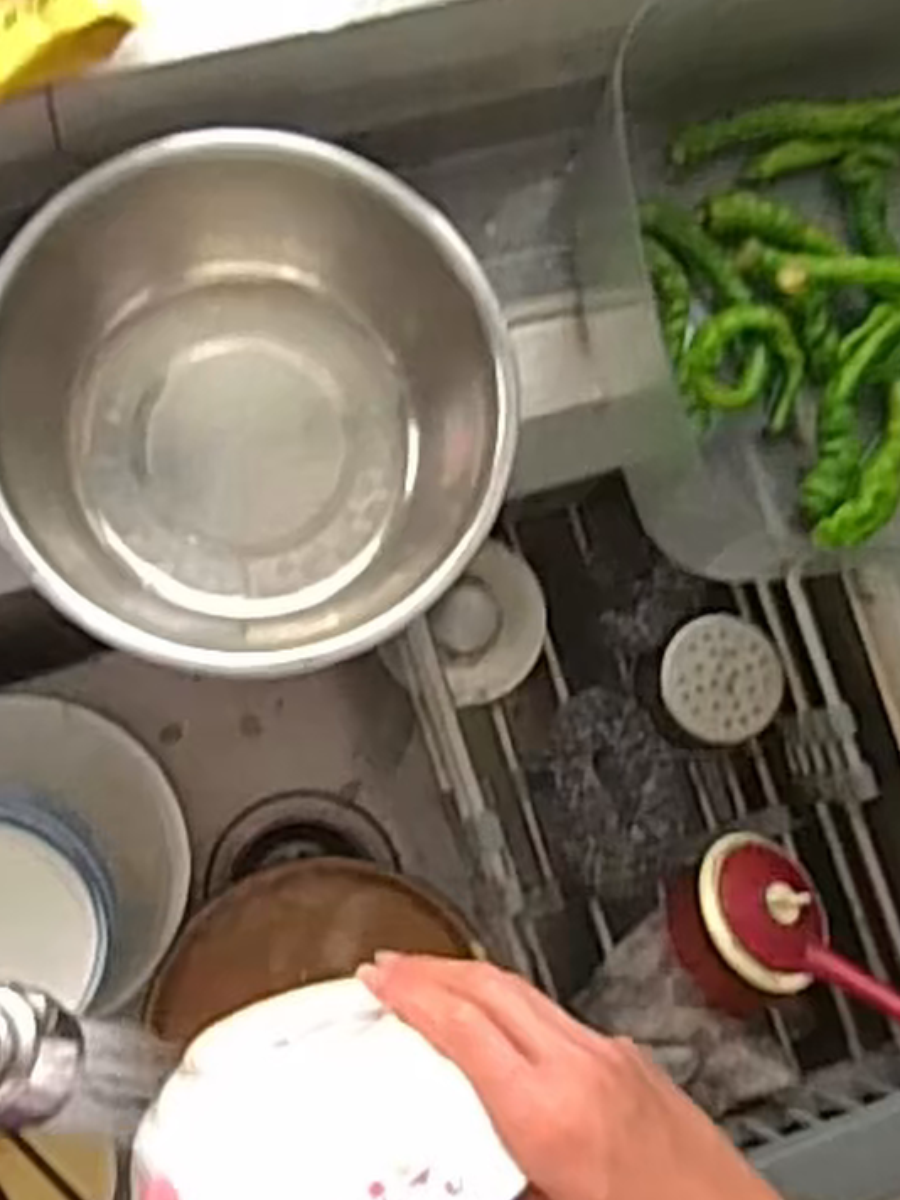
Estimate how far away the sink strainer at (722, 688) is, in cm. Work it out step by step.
Opposite edges: (722, 612), (722, 749)
True size ≈ 6.7 cm
Size in pixels = 749 - 612 = 137 px
Focal length ≈ 1350 px
Depth = focal length · true size / size in pixels = 1350 · 6.7 / 137 = 66.0 cm
